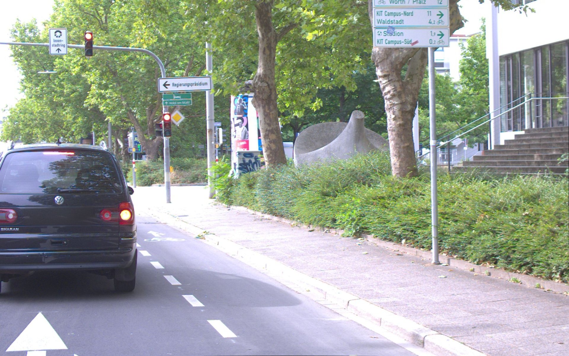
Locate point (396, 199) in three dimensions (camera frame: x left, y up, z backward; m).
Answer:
(-1.80, -0.39, -16.06)

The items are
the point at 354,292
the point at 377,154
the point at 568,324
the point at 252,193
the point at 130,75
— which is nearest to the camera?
the point at 568,324

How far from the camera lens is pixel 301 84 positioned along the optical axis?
98.0 feet

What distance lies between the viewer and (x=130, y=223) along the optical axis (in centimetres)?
1087

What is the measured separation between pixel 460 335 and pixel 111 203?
4289 mm

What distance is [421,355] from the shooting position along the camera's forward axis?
8260 millimetres

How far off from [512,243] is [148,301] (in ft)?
13.6

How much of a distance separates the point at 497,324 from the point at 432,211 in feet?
18.3

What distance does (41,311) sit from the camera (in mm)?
10365

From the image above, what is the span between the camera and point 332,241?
1650 centimetres

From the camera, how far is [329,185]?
19.4m

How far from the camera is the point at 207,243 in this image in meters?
18.9

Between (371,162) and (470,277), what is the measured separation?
8085 millimetres

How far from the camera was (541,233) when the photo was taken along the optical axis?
1125 cm

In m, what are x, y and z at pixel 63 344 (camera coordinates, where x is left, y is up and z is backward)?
(1.83, -1.41, -8.51)

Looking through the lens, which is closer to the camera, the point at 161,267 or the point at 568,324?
the point at 568,324

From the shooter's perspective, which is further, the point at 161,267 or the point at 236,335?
the point at 161,267

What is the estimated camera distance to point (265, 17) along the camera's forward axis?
26346 millimetres

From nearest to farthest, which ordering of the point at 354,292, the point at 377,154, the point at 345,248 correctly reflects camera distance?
the point at 354,292 → the point at 345,248 → the point at 377,154

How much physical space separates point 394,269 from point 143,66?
4776 centimetres

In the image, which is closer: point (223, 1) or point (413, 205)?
point (413, 205)

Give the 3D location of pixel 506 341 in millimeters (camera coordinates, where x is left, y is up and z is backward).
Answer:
(-1791, -1325, -8133)

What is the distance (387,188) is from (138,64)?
52.6m
